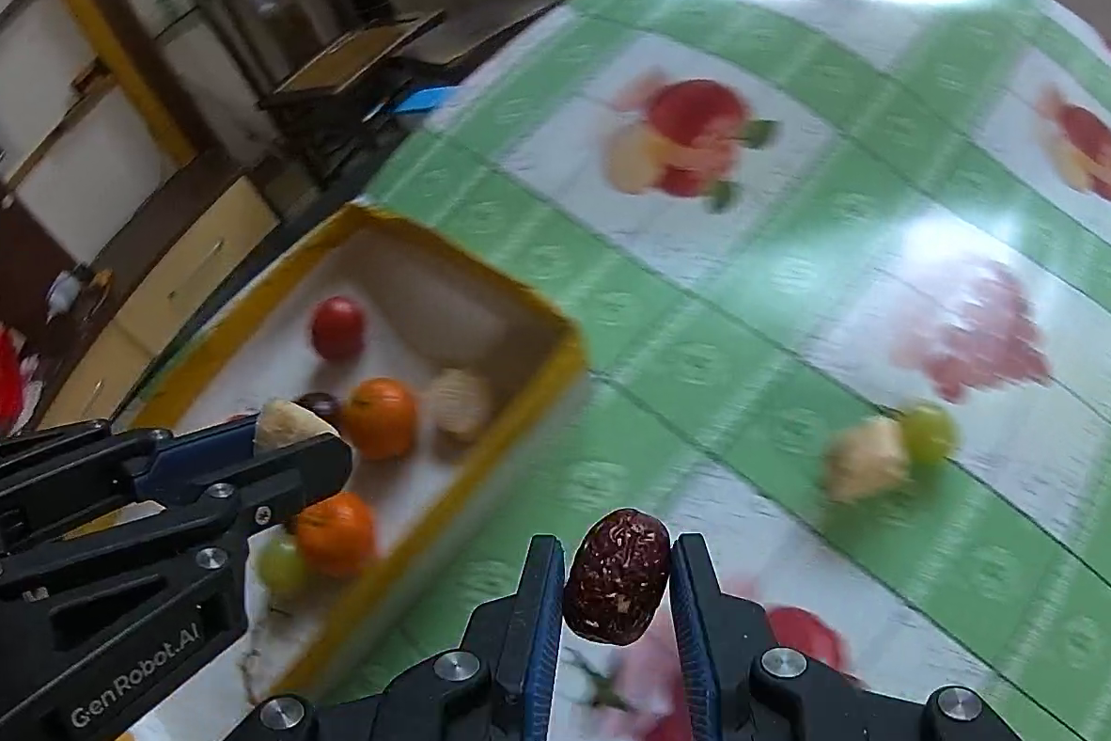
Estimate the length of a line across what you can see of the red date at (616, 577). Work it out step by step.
Real span ≈ 2.9 cm
Edges: (599, 642), (636, 510)
Span in the image = sqrt((636 - 599)^2 + (642 - 510)^2) = 137 px
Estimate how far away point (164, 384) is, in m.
0.254
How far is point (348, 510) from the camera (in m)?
0.214
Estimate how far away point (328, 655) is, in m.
0.175
